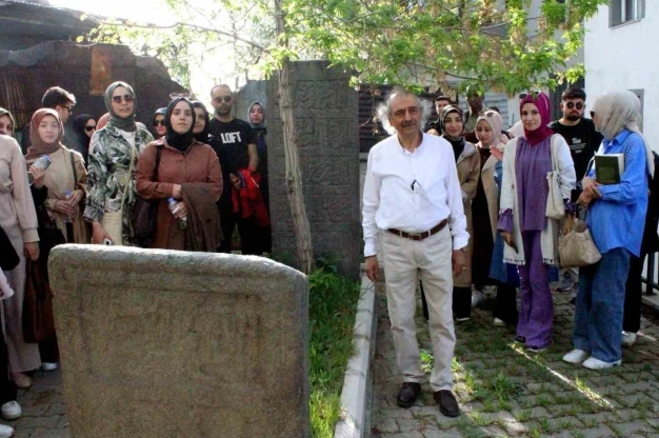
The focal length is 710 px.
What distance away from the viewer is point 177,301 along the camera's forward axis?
263cm

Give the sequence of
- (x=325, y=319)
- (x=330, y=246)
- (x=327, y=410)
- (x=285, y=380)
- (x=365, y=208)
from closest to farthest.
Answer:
(x=285, y=380), (x=327, y=410), (x=365, y=208), (x=325, y=319), (x=330, y=246)

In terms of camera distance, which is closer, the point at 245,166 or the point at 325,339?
the point at 325,339

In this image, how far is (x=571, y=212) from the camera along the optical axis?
18.2 ft

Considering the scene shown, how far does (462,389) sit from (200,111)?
3151 mm

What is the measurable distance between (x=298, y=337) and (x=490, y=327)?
4227 mm

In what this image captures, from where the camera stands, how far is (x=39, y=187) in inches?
207

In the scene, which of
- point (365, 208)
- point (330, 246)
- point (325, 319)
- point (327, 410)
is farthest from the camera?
point (330, 246)

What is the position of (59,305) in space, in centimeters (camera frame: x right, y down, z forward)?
(-103, 33, 273)

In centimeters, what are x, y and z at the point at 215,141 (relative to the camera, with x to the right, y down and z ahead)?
(-119, -81, 748)

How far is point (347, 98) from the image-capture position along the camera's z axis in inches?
276

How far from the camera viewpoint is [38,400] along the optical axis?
16.1ft

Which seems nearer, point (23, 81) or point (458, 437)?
point (458, 437)

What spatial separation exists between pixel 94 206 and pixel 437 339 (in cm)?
266

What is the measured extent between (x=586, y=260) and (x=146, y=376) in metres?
3.48

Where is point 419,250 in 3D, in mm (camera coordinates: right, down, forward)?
(575, 198, 4551)

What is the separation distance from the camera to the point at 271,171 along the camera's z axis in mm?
7394

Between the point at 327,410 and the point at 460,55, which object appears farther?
the point at 460,55

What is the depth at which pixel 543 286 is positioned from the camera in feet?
18.7

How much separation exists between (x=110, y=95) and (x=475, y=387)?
11.3ft

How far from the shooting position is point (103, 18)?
6.94 metres

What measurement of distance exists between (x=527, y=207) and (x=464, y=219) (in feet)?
3.86

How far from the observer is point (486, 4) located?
5.71 meters
